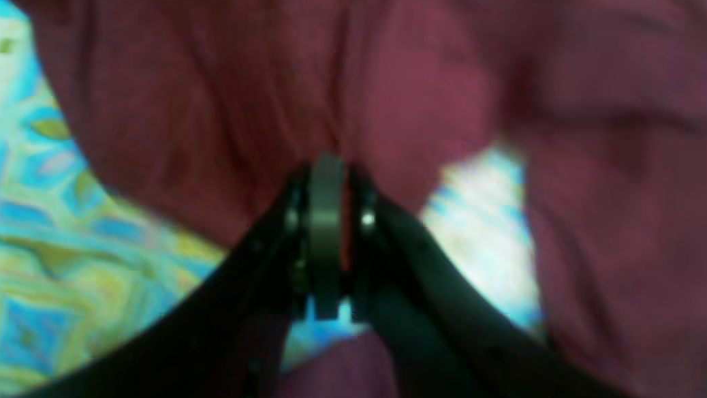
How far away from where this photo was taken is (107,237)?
15.7cm

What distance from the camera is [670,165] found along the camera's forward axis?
6.72 inches

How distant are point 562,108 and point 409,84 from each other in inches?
2.68

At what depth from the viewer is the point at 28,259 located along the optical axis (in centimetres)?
15.2

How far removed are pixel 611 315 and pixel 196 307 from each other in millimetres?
166

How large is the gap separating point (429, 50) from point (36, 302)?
0.203m

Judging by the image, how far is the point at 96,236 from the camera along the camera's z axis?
6.15 inches

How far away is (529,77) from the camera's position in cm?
17.2

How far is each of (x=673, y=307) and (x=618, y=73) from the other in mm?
103

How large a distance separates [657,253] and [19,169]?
279 millimetres

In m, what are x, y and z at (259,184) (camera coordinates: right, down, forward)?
(-0.039, -0.006, 0.153)

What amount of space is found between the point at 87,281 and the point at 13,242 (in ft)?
0.118

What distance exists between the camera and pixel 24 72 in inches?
6.29

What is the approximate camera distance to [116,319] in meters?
0.153

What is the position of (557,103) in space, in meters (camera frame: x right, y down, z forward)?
(0.089, -0.042, 0.170)

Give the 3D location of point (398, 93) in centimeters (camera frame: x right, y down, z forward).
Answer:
(1.9, -4.6, 16.6)

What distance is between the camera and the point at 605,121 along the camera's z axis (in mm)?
171

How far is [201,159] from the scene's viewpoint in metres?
0.155
